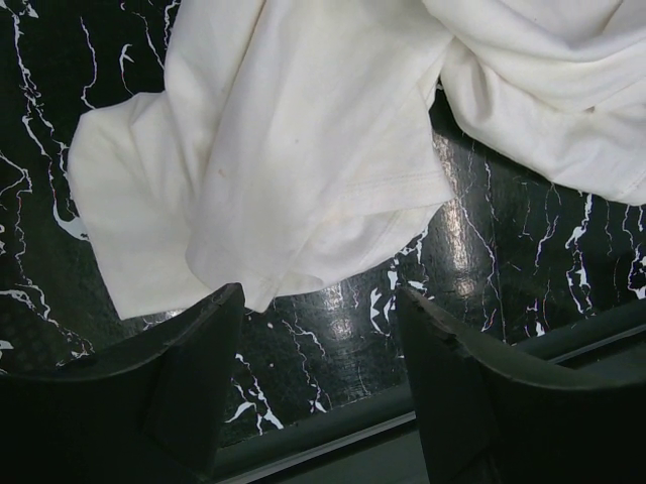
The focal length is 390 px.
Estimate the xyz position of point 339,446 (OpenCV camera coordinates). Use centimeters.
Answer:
(1.2, 15.6, 30.5)

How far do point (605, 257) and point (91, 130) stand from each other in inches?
15.17

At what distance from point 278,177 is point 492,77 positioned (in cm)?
13.9

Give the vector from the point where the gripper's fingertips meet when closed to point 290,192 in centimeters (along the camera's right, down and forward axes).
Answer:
(-1.8, -5.1, 8.4)

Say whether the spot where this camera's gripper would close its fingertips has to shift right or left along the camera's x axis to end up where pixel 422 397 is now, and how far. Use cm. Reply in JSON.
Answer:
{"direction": "right", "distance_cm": 3.1}

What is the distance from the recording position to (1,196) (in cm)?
22.0

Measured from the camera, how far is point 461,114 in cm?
25.1

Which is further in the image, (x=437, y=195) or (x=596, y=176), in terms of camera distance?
(x=596, y=176)

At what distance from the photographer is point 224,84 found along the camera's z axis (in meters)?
0.204

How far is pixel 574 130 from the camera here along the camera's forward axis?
273 millimetres

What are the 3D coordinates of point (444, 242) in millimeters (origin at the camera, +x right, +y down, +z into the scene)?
(88, -2, 290)

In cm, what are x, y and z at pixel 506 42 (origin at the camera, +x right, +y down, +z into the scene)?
(9.3, -10.4, 19.9)

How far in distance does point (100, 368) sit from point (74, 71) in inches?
8.44

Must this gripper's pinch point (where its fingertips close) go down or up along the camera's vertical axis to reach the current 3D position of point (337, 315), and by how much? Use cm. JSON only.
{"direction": "down", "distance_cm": 3.0}

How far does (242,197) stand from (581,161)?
0.240 metres

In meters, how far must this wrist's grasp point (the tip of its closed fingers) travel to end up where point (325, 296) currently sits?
0.129

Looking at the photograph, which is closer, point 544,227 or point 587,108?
point 587,108

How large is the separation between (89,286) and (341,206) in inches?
6.43

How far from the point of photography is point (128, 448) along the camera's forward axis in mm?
66

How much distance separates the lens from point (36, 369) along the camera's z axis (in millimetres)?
243

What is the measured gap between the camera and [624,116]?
0.890ft

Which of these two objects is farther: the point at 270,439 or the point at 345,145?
the point at 270,439

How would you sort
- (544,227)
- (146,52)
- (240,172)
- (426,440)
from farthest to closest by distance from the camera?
(544,227) > (146,52) > (240,172) > (426,440)

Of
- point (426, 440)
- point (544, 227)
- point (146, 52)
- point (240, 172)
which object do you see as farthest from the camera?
point (544, 227)

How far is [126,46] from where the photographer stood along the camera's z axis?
220 millimetres

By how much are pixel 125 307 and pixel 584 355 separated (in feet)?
1.216

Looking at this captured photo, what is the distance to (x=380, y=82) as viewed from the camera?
0.226 meters
